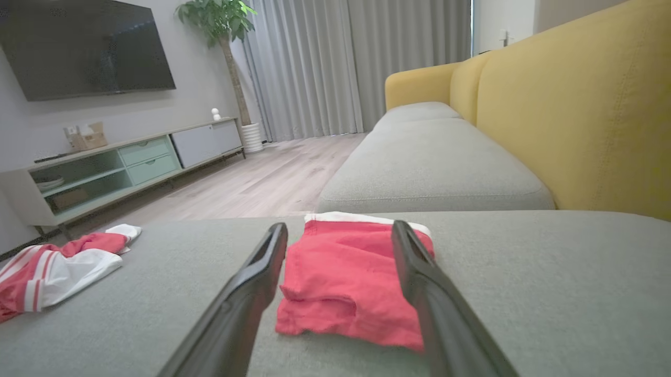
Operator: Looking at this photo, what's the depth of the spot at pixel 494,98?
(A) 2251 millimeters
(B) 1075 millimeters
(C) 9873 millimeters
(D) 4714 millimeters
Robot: (B) 1075 millimeters
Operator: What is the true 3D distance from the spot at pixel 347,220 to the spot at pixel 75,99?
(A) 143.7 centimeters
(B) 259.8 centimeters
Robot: (B) 259.8 centimeters
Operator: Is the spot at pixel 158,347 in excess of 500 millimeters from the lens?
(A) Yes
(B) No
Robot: (B) No
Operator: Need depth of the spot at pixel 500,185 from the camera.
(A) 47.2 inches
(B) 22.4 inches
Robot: (B) 22.4 inches
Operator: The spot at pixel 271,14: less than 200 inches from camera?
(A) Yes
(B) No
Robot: (A) Yes
